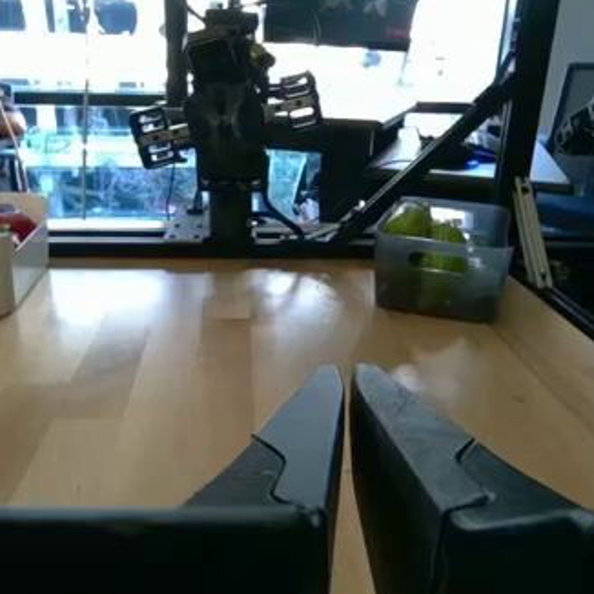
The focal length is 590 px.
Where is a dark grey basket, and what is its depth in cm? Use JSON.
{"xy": [438, 294], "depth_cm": 60.3}
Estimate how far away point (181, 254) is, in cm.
77.1
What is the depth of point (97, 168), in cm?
340.9
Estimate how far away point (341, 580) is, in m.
0.30
